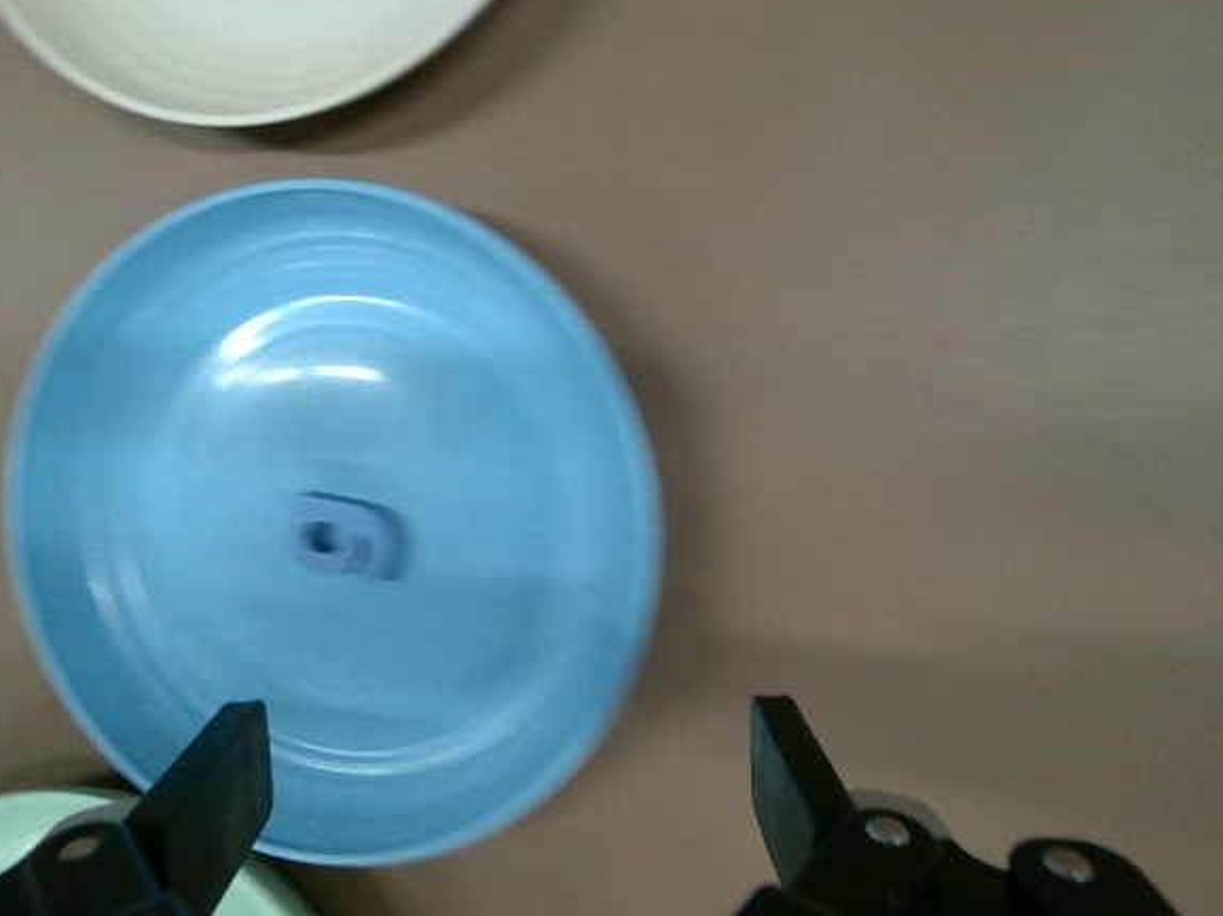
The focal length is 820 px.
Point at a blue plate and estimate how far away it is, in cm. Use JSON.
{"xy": [517, 432], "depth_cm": 24.1}
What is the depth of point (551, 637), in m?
0.24
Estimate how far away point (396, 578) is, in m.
0.25
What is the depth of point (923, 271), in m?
0.22
